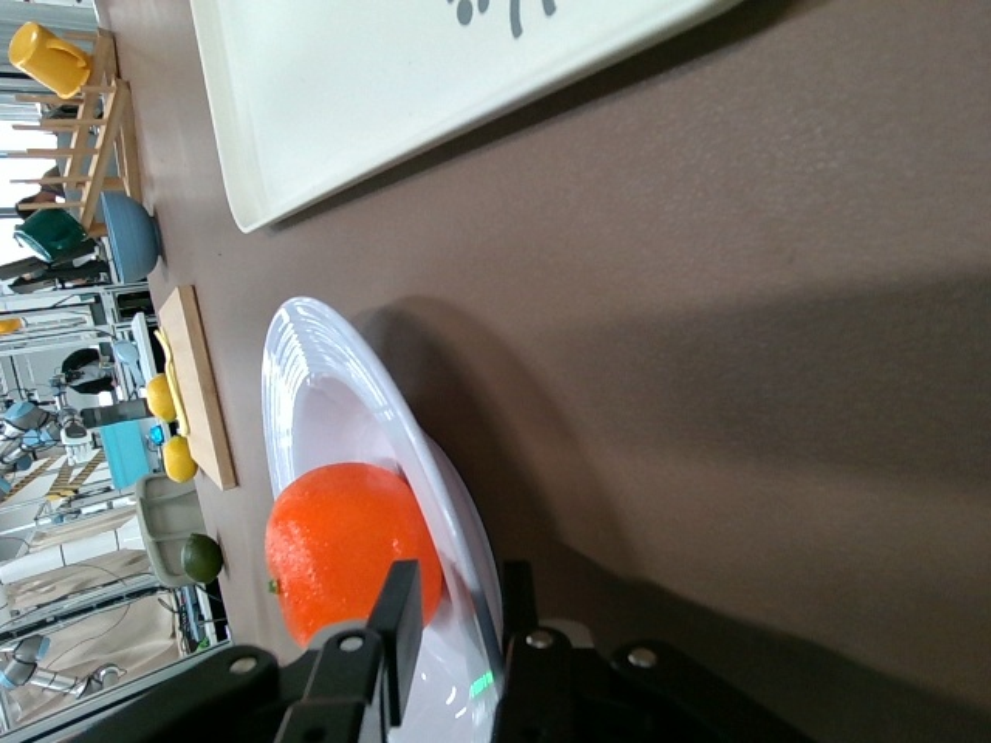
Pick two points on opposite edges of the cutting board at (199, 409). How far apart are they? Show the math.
Actual size ≈ 23.5 cm
Endpoints: (173, 292), (216, 483)
Size in the image = √((216 − 173)² + (483 − 292)²) = 196 px
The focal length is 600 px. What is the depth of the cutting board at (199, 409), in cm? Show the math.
Distance from the camera = focal length × actual size / size in the image = 600 × 23.5 / 196 = 71.9 cm
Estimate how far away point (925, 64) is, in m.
0.079
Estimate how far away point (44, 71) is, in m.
0.826
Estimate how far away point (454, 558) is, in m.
0.151
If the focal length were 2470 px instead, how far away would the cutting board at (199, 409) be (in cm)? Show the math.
Distance from the camera = focal length × actual size / size in the image = 2470 × 23.5 / 196 = 296.1 cm
